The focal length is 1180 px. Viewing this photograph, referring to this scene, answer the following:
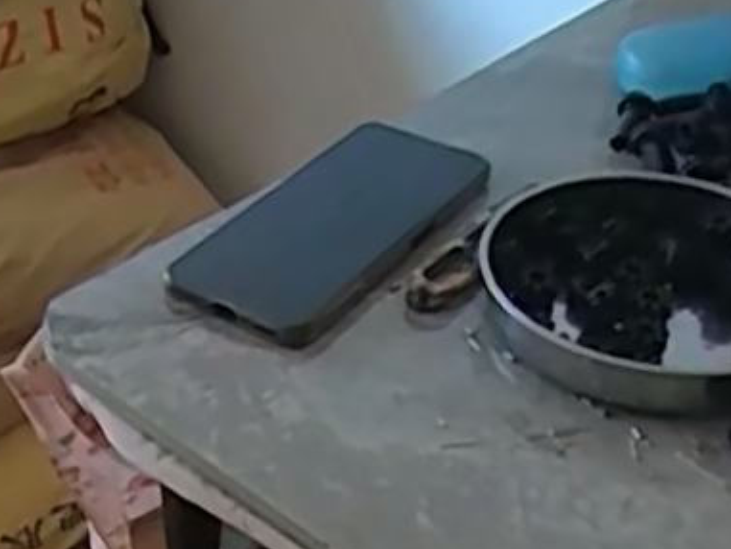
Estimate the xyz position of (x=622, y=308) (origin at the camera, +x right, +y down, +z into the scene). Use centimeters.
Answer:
(10.7, 1.4, 50.2)

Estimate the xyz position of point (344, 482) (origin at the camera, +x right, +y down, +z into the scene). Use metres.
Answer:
(-0.008, 0.076, 0.429)

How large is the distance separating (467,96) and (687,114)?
0.127m

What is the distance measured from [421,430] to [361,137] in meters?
0.208

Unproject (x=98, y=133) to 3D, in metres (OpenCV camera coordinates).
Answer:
(-0.321, -0.170, 1.415)

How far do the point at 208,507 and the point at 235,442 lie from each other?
2.7cm

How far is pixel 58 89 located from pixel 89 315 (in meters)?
0.868

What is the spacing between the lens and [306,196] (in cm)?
57.9

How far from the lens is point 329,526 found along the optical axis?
410mm

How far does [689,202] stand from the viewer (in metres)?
0.552

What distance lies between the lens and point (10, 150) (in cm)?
134.0

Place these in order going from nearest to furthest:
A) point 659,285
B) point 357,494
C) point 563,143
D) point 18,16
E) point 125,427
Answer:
point 357,494 → point 125,427 → point 659,285 → point 563,143 → point 18,16

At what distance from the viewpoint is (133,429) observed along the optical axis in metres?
0.465

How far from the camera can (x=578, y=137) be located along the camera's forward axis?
65.1 centimetres

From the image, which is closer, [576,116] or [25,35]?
[576,116]

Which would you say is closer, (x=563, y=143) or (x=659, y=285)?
(x=659, y=285)

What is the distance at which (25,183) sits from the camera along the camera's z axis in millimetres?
1297

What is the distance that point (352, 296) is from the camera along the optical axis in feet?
1.733

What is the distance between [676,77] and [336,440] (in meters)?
0.345

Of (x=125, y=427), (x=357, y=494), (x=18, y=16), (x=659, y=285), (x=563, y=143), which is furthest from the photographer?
(x=18, y=16)

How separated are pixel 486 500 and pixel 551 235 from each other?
0.154 m

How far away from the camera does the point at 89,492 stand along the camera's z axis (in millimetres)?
577

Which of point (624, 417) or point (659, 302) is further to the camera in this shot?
point (659, 302)
